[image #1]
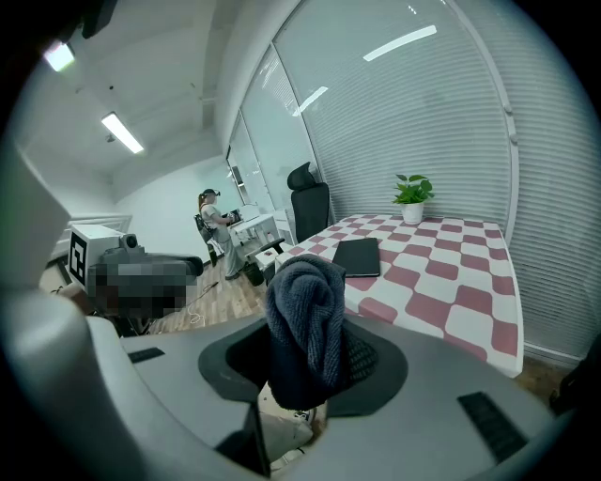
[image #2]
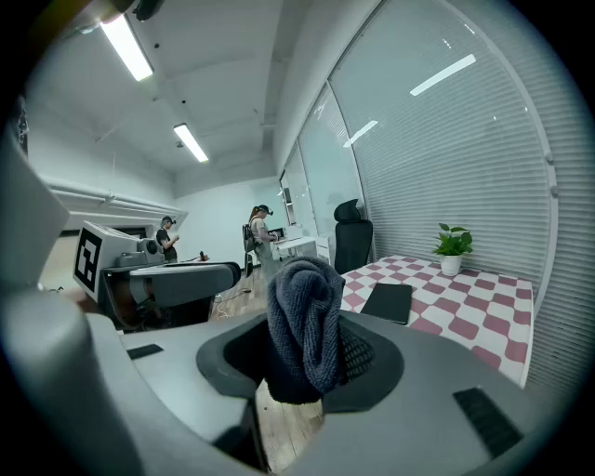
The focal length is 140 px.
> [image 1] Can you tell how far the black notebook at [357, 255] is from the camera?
Approximately 445 mm
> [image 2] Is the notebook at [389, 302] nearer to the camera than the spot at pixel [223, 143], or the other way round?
The notebook at [389, 302]
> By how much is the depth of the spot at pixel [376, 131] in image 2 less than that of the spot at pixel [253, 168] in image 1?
1283 mm
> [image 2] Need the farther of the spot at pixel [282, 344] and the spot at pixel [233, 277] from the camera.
The spot at pixel [233, 277]
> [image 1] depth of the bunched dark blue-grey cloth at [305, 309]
Approximately 76 mm
